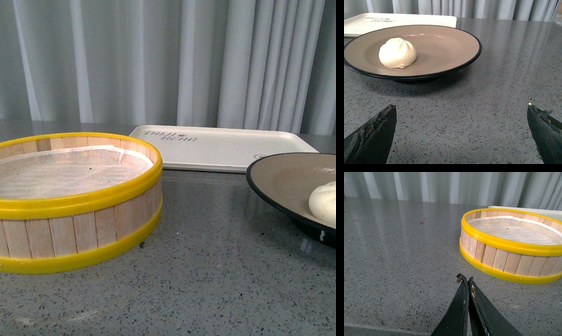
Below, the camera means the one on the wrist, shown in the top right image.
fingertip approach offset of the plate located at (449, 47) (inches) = 8.5
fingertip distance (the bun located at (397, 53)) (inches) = 6.3
